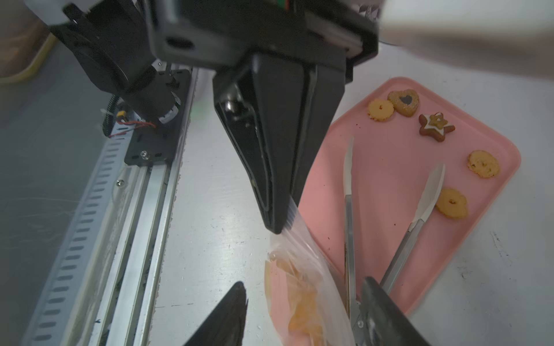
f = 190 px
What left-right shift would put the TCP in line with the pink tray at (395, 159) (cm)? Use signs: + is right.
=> 15
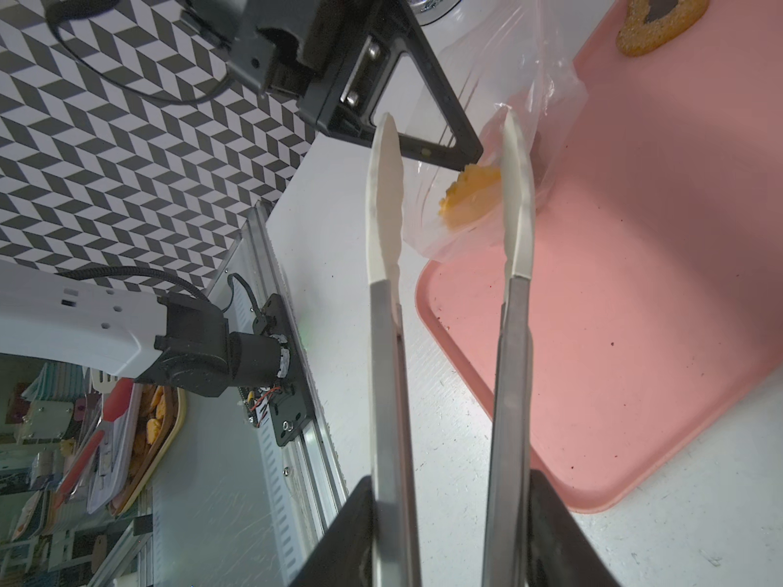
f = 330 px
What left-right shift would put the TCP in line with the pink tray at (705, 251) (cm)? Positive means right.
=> 16
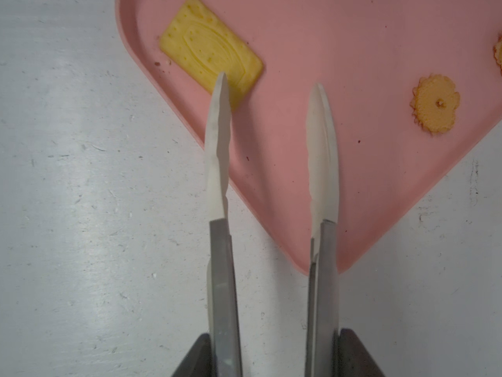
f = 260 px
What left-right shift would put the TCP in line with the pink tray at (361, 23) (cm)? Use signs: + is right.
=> 7
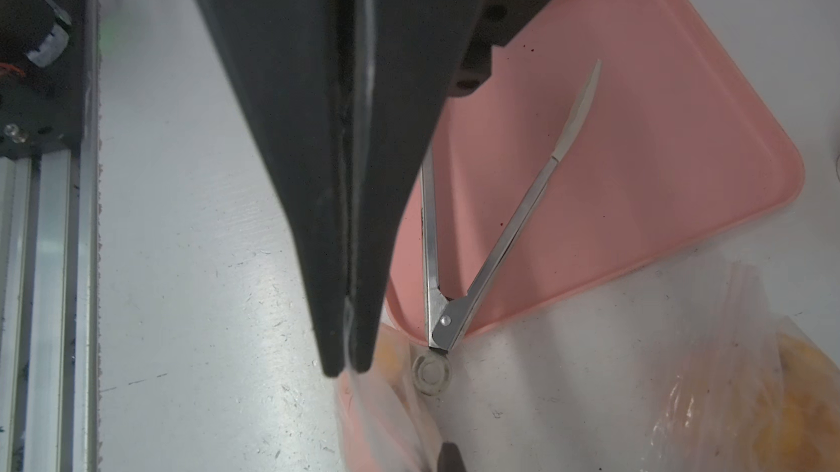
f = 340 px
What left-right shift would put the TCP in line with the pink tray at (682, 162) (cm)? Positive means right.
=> 20
